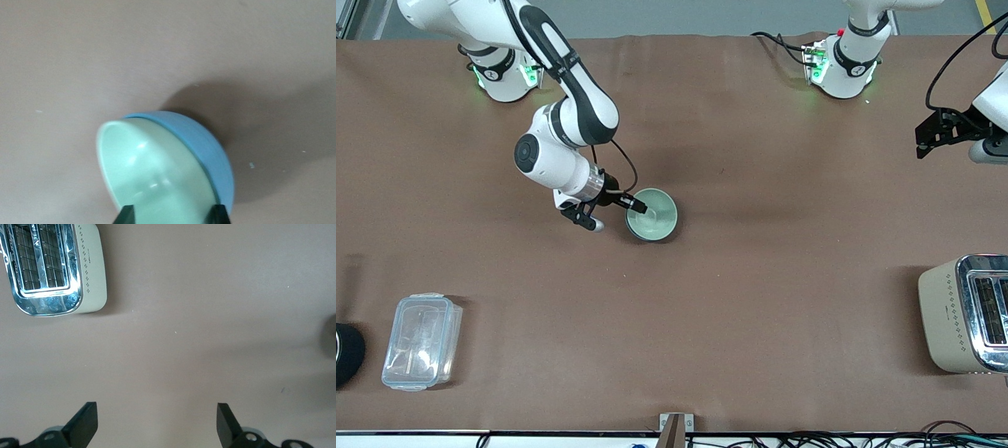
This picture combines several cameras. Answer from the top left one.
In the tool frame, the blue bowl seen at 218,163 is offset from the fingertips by 33 millimeters right, 36 millimeters up and 9 millimeters forward.
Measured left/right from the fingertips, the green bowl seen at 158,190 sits 18 millimeters left.
